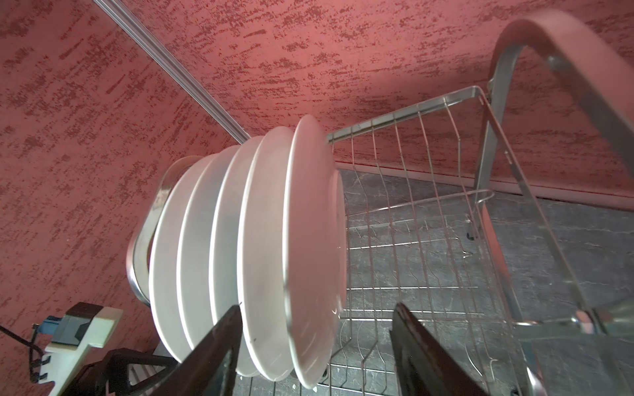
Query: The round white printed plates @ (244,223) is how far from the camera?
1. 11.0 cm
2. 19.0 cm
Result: 1
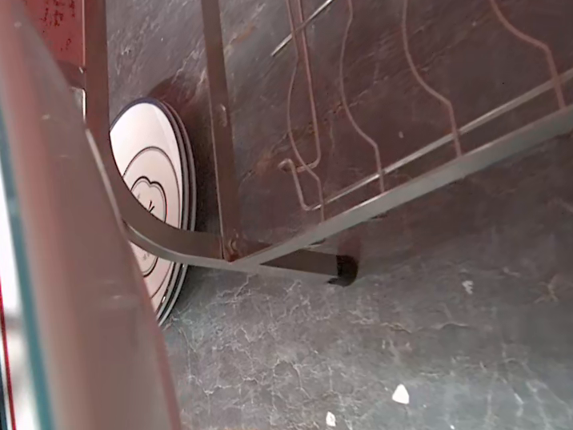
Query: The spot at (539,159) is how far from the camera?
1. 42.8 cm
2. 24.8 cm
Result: 2
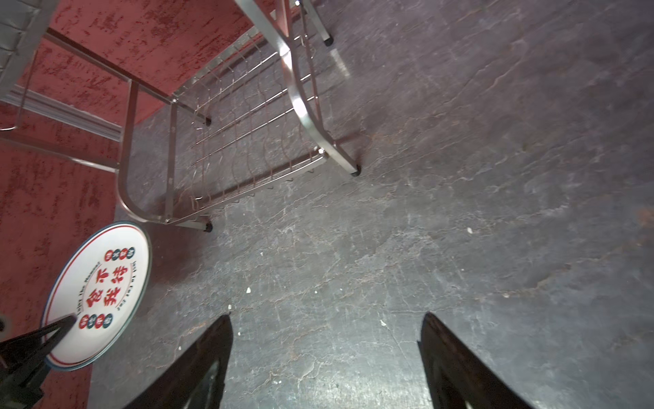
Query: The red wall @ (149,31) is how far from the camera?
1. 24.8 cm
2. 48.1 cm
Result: 2
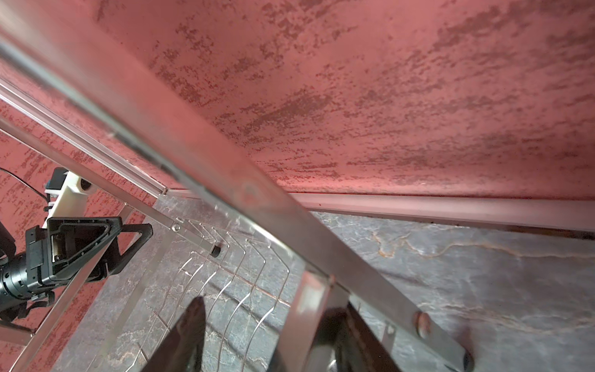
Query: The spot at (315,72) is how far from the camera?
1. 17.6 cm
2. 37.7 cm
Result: 1
